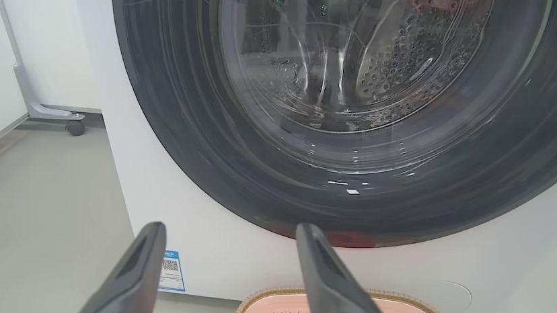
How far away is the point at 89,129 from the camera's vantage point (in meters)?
1.049

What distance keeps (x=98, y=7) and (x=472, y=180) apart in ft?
1.325

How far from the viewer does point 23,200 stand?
0.721 m

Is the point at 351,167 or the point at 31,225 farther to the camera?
the point at 31,225

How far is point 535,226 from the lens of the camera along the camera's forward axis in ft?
1.367

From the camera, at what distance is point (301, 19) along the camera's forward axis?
1.161ft

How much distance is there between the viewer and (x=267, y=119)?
396 mm

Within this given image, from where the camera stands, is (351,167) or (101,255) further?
(101,255)

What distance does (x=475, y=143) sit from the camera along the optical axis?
34.8cm

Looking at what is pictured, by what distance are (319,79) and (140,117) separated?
0.210m

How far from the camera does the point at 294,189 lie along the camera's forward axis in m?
0.372

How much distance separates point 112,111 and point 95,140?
736mm

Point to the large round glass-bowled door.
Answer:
(183,111)

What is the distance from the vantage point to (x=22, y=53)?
2.822 feet

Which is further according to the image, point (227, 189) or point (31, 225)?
point (31, 225)

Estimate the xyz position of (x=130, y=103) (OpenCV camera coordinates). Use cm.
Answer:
(-16.6, -6.0, 35.9)

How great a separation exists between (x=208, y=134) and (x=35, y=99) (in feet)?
2.985

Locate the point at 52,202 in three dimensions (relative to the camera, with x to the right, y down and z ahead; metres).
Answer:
(-0.545, 0.111, 0.728)
